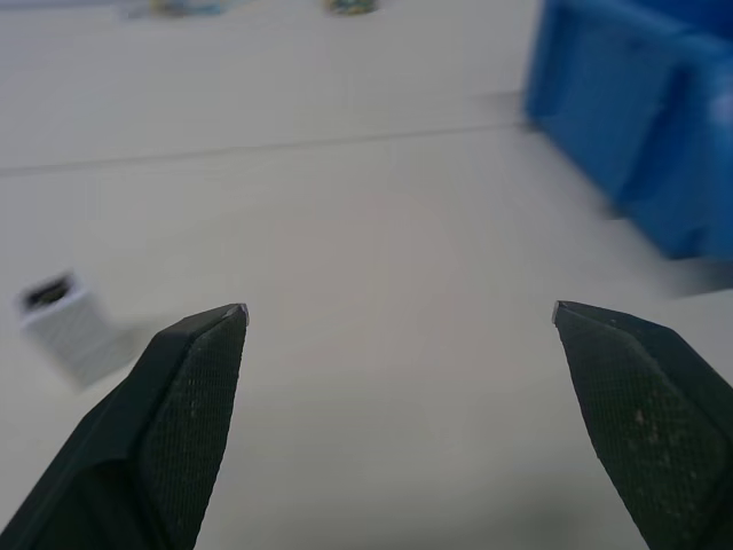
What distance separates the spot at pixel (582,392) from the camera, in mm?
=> 90 millimeters
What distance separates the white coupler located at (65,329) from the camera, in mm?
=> 142 millimeters
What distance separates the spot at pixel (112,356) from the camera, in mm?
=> 160 millimeters
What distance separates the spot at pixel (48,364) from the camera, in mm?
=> 167 millimeters
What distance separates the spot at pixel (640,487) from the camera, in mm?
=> 71 millimeters
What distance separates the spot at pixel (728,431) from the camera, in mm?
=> 57 millimeters
